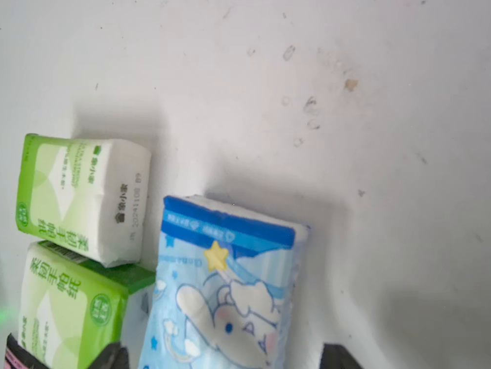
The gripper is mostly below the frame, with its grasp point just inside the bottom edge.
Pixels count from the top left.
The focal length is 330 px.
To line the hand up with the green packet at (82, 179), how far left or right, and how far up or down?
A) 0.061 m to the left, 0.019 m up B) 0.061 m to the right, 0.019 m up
A
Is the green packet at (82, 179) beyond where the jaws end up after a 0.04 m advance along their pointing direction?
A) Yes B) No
A
